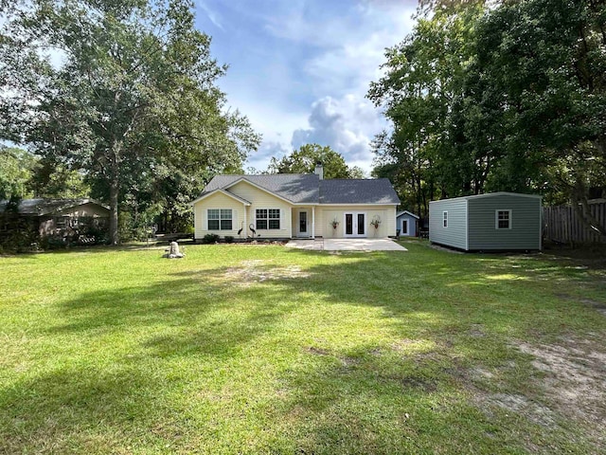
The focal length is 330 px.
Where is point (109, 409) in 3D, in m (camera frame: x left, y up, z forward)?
(1.53, -1.44, 2.61)

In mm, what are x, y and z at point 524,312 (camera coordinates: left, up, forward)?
(-3486, -1336, 5191)

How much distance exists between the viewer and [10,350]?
12.3ft

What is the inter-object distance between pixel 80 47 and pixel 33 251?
32.7 feet

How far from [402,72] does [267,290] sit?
1938cm

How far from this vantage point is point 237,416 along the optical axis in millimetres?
2496

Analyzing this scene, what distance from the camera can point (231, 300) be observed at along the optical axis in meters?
6.00

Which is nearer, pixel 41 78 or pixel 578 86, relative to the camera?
pixel 578 86

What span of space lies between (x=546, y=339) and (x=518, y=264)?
7161 millimetres

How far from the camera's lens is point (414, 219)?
28.3m

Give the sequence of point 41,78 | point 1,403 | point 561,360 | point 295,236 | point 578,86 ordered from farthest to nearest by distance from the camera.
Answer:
point 295,236 → point 41,78 → point 578,86 → point 561,360 → point 1,403

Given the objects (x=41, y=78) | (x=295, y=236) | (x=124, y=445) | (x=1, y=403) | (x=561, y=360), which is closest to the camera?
(x=124, y=445)

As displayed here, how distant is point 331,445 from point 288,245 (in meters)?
15.0

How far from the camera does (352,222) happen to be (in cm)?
2147

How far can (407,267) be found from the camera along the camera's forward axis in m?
9.60

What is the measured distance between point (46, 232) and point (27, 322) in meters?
18.8

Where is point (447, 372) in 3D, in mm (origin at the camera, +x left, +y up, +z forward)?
(-1412, -1412, 3219)

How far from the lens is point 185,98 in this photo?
18.0 meters

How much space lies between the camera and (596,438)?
2285 millimetres

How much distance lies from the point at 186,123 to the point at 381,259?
1345 cm

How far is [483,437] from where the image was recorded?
7.46ft

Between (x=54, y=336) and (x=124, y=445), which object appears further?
(x=54, y=336)

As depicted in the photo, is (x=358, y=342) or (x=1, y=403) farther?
(x=358, y=342)
